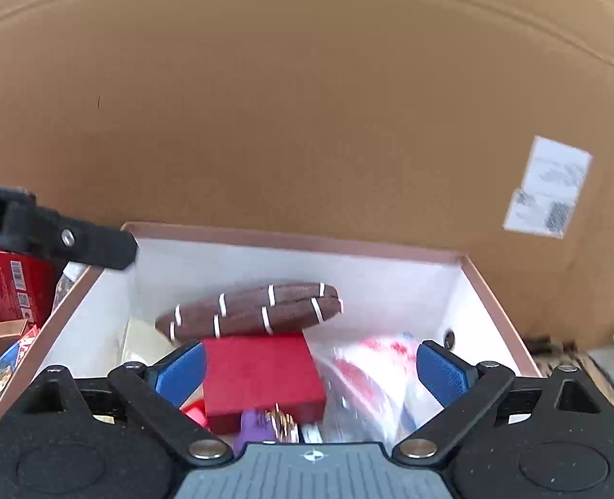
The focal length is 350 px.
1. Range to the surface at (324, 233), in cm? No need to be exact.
32
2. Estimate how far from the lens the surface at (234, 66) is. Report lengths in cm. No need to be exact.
25
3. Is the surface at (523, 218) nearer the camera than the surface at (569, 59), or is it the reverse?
surface at (569, 59)
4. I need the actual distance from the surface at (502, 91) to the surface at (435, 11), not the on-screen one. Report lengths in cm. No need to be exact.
9
